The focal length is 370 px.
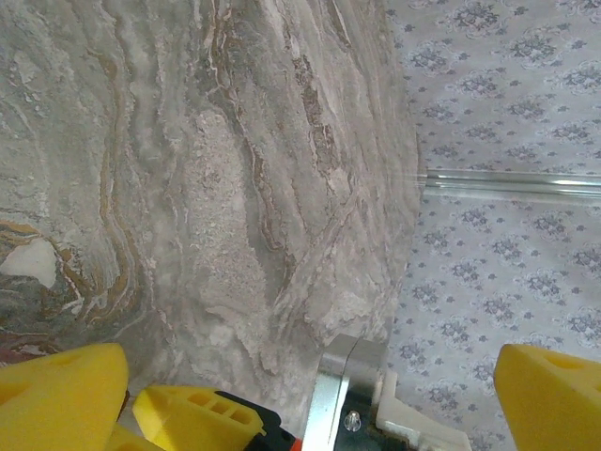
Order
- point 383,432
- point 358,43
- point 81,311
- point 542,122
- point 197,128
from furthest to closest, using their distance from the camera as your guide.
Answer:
point 542,122 → point 358,43 → point 197,128 → point 81,311 → point 383,432

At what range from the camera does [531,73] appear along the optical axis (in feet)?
1.641

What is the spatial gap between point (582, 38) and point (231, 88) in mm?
450

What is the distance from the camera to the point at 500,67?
0.505 meters

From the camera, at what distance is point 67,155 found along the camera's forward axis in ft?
0.509

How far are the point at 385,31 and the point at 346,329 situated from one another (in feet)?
1.229

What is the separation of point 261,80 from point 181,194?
0.106 metres

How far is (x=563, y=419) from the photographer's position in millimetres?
69

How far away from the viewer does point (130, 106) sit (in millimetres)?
177

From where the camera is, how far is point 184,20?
19.8 cm

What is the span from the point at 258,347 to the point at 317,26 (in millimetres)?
275

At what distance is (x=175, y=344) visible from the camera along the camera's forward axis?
220 mm

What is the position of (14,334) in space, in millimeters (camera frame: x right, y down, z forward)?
(-117, 43, 146)

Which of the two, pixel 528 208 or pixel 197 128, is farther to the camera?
pixel 528 208

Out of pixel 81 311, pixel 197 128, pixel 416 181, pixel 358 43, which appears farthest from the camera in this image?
pixel 416 181

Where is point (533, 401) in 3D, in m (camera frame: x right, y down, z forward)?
(0.049, 0.038, 0.078)

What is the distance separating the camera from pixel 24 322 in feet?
0.488

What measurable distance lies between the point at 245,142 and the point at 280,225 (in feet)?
0.257

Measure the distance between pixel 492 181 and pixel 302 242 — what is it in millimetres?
558

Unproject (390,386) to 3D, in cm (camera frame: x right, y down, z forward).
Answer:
(3.1, 5.8, 13.2)

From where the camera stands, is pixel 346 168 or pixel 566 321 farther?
pixel 566 321

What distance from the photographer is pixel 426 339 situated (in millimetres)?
685

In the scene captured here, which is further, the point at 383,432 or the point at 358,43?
the point at 358,43
